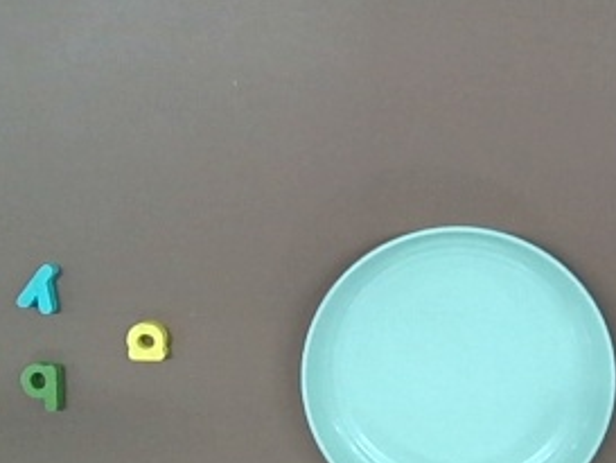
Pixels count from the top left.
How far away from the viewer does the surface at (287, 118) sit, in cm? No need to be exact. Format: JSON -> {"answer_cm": 56}
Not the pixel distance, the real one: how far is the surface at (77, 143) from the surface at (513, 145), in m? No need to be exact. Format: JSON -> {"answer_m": 0.28}
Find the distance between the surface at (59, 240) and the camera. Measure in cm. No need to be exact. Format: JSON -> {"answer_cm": 61}
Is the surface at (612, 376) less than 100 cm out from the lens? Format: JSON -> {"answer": true}
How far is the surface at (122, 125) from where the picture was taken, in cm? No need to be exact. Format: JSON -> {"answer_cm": 59}
